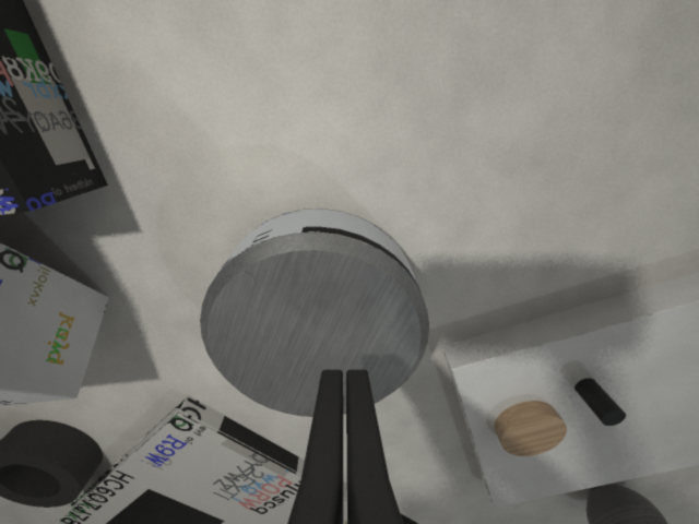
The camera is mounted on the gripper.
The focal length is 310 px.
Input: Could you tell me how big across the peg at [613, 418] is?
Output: about 1.0 centimeters
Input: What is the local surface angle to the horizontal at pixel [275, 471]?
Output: about 1 degree
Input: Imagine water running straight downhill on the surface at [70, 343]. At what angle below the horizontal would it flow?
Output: about 90 degrees
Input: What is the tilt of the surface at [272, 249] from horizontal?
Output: about 44 degrees
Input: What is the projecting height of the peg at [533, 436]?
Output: about 0.8 centimeters
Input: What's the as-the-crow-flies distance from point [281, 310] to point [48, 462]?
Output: about 17.5 centimeters
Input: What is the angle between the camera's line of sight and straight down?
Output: about 26 degrees
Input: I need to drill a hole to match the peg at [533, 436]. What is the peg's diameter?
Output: about 3.2 centimeters
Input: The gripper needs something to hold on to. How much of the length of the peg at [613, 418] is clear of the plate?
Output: about 1.8 centimeters
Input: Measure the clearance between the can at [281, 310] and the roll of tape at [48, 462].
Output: about 13.0 centimeters
